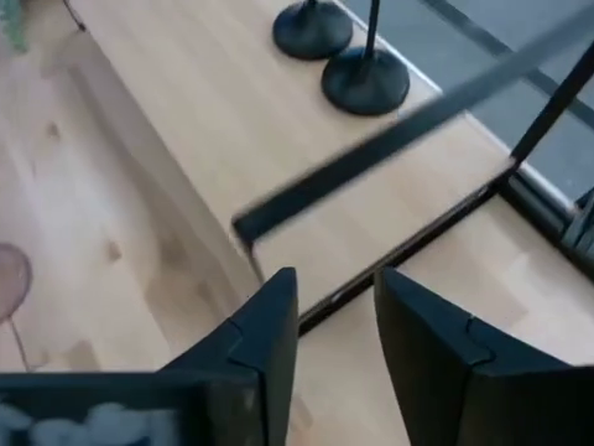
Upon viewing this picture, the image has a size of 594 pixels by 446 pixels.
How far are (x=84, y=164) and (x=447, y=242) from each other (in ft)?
1.01

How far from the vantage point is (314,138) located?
0.30m

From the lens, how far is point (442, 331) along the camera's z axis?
0.07m

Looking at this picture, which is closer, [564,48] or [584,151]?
[564,48]

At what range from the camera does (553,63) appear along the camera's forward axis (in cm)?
150.5

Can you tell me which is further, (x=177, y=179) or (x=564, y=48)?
(x=177, y=179)

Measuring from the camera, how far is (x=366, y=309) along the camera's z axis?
0.938ft

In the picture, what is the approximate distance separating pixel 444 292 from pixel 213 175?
18.5 cm

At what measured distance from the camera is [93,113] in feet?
1.24

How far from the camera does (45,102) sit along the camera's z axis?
15.29 inches

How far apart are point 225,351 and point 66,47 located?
47.0cm

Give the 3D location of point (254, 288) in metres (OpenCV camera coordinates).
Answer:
(-0.031, 0.047, 0.295)

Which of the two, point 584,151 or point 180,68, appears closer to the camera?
point 180,68

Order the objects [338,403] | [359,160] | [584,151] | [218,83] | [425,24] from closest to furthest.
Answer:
[359,160] → [338,403] → [218,83] → [584,151] → [425,24]

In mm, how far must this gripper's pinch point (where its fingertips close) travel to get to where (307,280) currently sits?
142

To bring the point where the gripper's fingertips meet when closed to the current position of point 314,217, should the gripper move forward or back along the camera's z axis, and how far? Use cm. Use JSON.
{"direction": "forward", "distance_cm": 16.0}

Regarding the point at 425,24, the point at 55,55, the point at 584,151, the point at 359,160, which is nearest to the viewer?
the point at 359,160

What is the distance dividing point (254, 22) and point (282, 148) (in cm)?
14.0

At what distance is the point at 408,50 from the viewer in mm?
1580

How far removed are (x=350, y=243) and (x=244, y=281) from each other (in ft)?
0.28

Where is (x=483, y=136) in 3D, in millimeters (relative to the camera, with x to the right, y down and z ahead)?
(136, -63, 292)

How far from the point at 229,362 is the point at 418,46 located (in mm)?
1760

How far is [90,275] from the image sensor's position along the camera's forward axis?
30.5 centimetres

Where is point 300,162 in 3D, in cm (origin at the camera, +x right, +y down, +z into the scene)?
(0.2, -4.3, 28.9)

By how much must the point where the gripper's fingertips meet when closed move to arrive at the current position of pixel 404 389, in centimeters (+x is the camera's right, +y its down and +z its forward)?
(1.0, 1.7, -2.3)

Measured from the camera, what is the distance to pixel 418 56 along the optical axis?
156.3cm

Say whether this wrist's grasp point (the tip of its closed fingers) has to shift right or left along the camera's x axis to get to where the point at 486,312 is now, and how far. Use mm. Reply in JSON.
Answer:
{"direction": "right", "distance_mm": 120}
